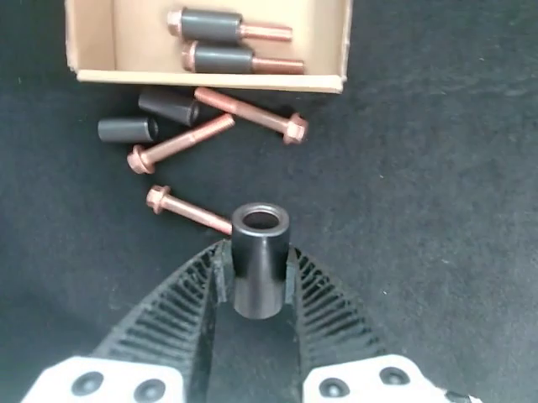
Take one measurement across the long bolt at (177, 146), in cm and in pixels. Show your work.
Actual size ~ 6.6 cm
Opposite edges: (129, 164), (222, 131)
Size in the image = sqrt((222 - 129)**2 + (164 - 131)**2) = 99 px
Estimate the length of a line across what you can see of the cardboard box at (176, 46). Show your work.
Actual size ~ 15.9 cm
Opposite edges: (66, 46), (348, 46)
Size in the image = 348 - 66 = 282 px
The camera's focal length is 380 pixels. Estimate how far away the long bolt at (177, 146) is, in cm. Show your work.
Distance = focal length * actual size / size in the image = 380 * 6.6 / 99 = 25.3 cm
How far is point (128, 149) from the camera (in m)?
0.273
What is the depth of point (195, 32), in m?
0.226
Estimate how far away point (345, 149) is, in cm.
24.9
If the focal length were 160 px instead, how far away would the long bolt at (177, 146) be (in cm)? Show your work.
Distance = focal length * actual size / size in the image = 160 * 6.6 / 99 = 10.7 cm
